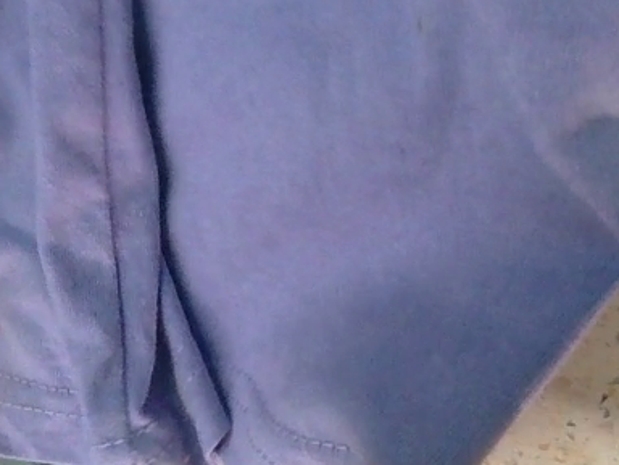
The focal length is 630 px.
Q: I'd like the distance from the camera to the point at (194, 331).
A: Roughly 15.1 centimeters.
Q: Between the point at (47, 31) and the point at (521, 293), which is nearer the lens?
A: The point at (521, 293).
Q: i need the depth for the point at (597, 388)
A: Roughly 9.7 centimeters.
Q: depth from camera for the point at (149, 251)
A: Roughly 14.6 centimeters.
